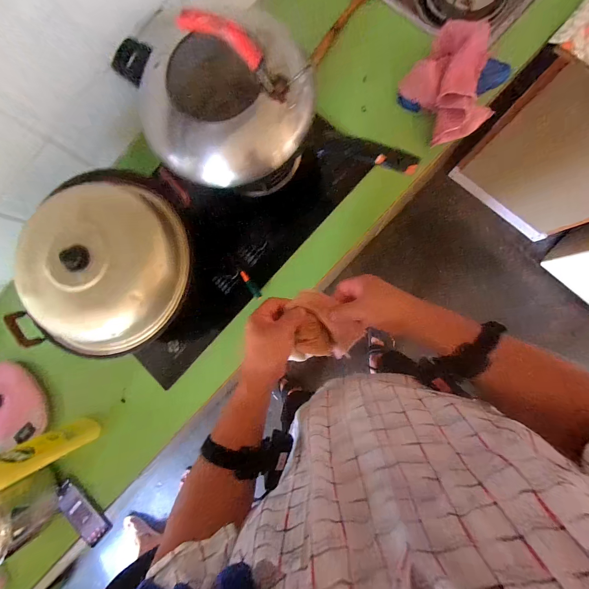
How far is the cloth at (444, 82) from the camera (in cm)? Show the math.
Endpoints: (448, 22), (448, 143)
Physical size ≈ 25.3 cm
Size in pixels = 143 - 22 = 121 px
Focal length ≈ 280 px
Depth = focal length * physical size / size in pixels = 280 * 25.3 / 121 = 58.5 cm
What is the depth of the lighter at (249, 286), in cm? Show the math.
Endpoints: (241, 270), (259, 297)
Physical size ≈ 7.7 cm
Size in pixels = sqrt((259 - 241)^2 + (297 - 270)^2) = 32 px
Depth = focal length * physical size / size in pixels = 280 * 7.7 / 32 = 67.4 cm
